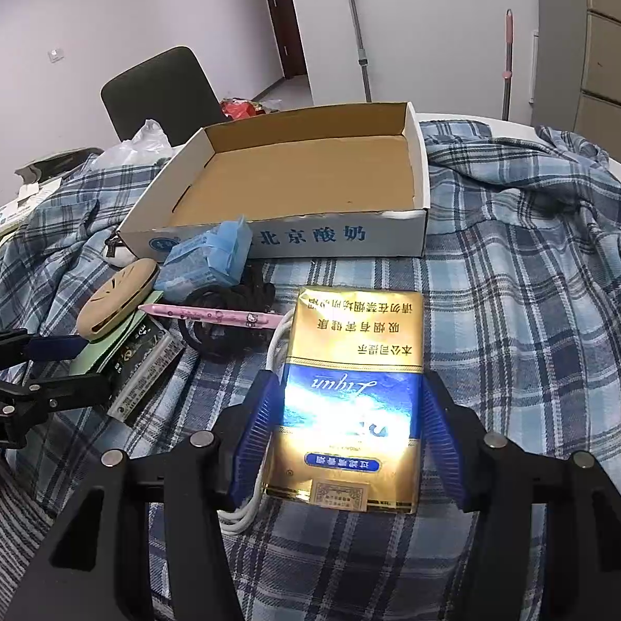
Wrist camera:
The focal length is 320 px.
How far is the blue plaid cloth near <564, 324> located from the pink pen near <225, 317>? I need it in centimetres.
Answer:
It's about 18.6 centimetres.
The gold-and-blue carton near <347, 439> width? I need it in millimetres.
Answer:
I'd estimate 49 millimetres.
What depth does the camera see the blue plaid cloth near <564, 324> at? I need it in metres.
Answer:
Somewhere near 0.152 metres.
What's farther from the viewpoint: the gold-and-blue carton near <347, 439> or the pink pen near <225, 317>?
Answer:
the pink pen
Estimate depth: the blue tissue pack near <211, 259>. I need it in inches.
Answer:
I'd say 6.5 inches.
